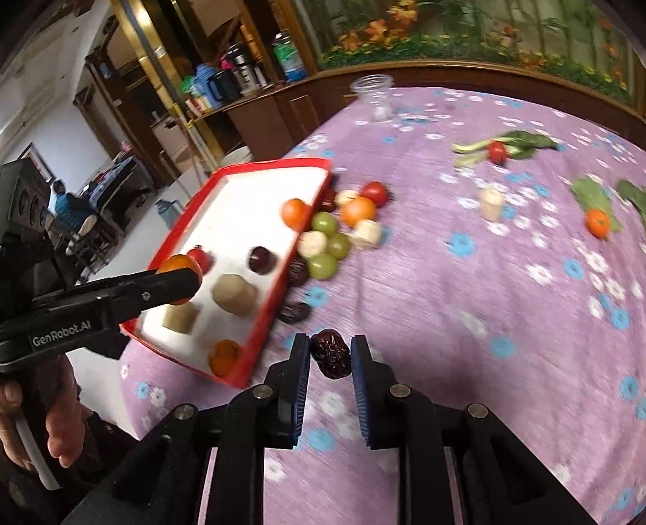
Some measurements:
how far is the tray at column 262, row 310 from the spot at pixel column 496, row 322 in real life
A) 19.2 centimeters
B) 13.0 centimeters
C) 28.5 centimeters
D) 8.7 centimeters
A
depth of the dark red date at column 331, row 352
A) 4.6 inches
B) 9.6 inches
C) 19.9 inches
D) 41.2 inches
A
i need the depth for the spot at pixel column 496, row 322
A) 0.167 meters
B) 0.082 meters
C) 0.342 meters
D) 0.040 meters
A
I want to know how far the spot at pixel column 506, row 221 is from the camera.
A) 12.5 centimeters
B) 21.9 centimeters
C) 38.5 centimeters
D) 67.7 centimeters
B
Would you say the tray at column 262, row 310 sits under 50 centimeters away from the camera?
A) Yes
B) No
A
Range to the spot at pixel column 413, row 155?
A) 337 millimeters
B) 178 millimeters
A
